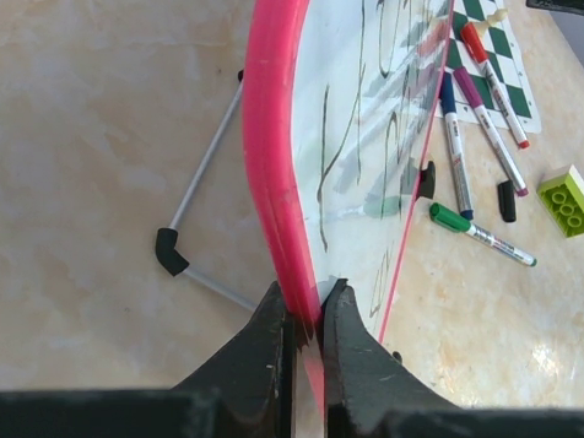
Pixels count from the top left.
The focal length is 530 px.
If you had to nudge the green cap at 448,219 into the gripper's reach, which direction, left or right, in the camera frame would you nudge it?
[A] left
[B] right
A
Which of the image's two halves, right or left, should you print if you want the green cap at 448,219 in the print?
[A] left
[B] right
B
